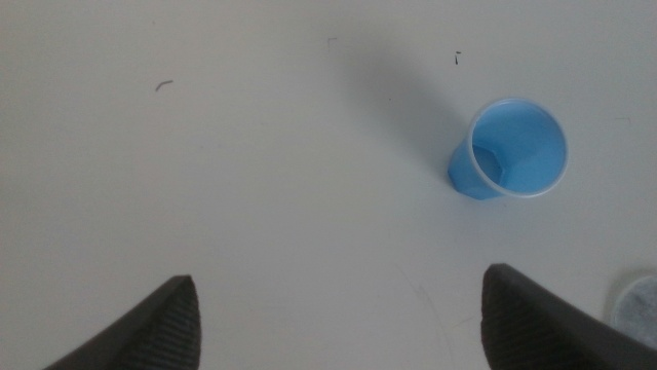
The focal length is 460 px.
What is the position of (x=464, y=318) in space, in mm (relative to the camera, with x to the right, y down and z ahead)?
(103, 103, 366)

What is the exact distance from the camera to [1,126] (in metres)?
0.37

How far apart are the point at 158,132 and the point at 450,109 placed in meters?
0.25

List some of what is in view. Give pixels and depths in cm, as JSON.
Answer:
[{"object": "mat", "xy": [640, 307], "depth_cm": 37.8}, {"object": "cup", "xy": [510, 151], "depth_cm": 37.2}]

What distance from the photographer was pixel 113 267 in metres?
0.35

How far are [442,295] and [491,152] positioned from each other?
0.419ft

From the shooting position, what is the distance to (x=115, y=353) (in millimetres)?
80

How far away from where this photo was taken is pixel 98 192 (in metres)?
0.36

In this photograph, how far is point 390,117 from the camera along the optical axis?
40.1 centimetres

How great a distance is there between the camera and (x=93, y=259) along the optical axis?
0.35 m

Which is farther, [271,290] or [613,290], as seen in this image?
[613,290]

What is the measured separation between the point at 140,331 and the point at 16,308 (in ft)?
1.07

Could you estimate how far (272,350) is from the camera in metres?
0.35

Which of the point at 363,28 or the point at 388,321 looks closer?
the point at 388,321

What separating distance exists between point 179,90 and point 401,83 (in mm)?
191

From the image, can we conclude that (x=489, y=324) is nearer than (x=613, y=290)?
Yes

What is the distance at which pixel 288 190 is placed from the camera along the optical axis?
37.8 cm

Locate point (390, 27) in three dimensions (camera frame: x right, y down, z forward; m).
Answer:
(0.052, -0.145, 0.422)
